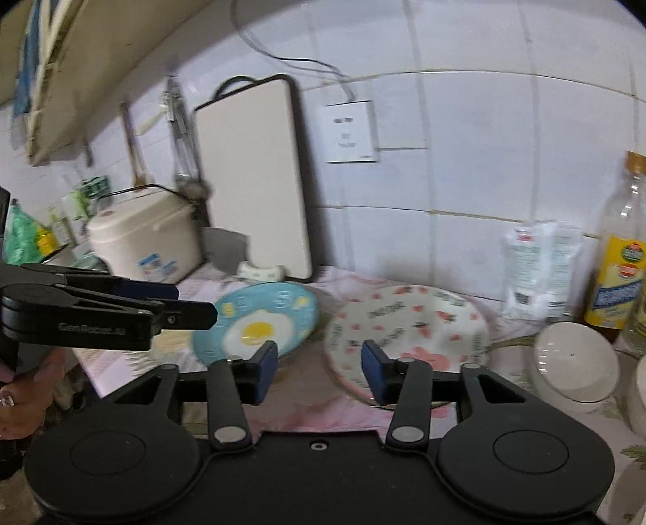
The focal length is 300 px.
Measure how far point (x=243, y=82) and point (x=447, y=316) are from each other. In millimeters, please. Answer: 513
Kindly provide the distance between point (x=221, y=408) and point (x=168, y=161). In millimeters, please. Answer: 808
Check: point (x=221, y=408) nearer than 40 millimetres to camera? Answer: nope
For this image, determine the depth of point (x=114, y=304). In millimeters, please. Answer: 125
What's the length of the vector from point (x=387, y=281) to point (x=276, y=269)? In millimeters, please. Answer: 204
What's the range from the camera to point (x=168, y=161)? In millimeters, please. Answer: 692
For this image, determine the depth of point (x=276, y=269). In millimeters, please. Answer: 559
